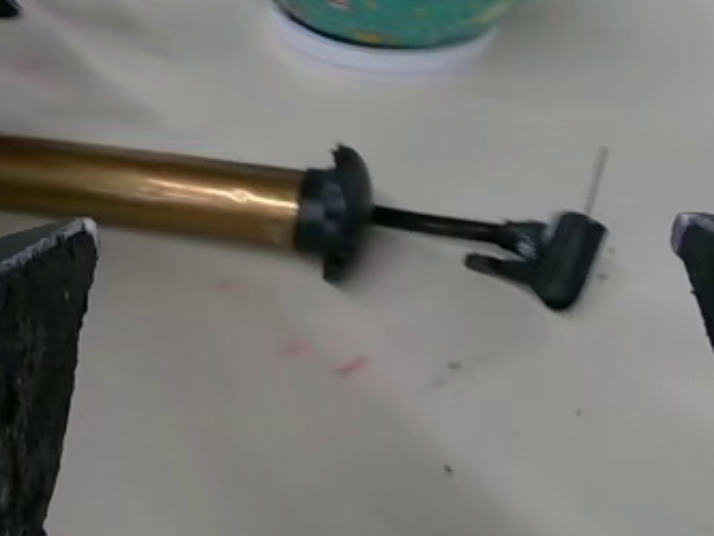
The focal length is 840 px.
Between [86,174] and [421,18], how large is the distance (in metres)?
0.151

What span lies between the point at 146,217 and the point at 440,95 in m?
0.151

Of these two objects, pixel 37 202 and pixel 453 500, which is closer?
pixel 453 500

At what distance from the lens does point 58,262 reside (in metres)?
0.090

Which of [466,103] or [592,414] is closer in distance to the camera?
[592,414]

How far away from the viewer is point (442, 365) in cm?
26.6

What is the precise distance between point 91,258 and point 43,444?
0.98 inches

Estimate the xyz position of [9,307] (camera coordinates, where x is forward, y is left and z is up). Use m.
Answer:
(0.076, 0.032, -0.004)

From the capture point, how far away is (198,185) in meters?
0.282

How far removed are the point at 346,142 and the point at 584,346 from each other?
5.10 inches

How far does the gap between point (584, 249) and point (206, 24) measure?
0.235m

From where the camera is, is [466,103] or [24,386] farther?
[466,103]

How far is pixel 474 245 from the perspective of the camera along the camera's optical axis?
0.303 metres

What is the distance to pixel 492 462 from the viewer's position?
0.790ft

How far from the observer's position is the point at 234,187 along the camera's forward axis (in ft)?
0.919

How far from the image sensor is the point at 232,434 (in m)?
0.243

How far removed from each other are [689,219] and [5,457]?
79 millimetres

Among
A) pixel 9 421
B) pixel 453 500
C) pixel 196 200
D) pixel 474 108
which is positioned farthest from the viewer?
pixel 474 108

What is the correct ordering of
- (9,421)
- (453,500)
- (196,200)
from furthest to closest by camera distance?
(196,200), (453,500), (9,421)

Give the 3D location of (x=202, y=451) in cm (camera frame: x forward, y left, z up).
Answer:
(23.8, 4.3, -5.1)

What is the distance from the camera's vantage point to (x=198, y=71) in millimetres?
383

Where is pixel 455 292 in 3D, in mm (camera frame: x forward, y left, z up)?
(288, -33, -8)

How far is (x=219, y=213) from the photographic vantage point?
0.923 ft
